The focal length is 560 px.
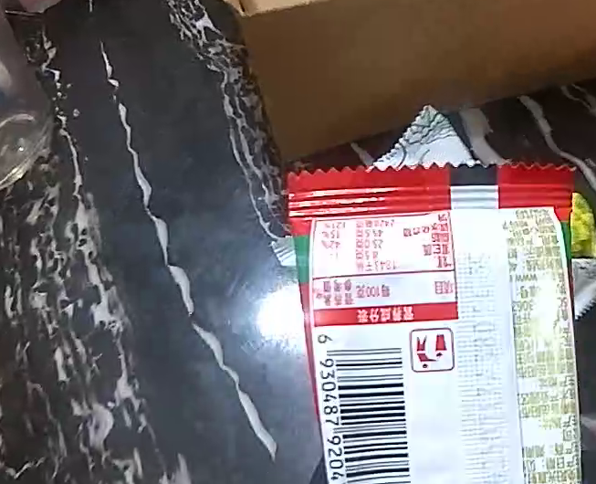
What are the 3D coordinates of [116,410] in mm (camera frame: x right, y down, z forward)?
(-79, 66, 219)

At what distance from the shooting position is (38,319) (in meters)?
0.250

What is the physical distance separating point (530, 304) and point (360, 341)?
3.3cm

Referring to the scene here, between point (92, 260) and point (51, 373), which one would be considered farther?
point (92, 260)

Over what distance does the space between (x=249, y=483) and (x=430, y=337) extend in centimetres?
12.6

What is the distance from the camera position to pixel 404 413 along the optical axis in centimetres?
9.6

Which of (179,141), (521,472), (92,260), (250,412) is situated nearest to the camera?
(521,472)

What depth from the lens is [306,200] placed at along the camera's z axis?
113 millimetres

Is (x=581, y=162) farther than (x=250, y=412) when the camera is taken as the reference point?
Yes

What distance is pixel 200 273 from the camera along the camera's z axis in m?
0.242

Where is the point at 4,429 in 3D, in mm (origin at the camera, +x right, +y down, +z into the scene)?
(-143, 78, 227)

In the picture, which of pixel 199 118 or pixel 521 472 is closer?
pixel 521 472

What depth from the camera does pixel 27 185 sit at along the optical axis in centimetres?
29.6

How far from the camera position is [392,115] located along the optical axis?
250mm

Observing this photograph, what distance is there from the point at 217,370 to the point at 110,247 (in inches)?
3.39

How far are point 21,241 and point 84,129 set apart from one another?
7.3 centimetres

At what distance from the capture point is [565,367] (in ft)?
0.307

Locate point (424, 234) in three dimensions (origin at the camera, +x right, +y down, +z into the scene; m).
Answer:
(0.024, -0.002, 0.105)

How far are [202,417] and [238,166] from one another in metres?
0.117

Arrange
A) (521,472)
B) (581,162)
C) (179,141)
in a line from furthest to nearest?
1. (179,141)
2. (581,162)
3. (521,472)

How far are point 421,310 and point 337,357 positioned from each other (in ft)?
0.058

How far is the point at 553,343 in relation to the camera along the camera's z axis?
9.5 cm

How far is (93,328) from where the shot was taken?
240 mm
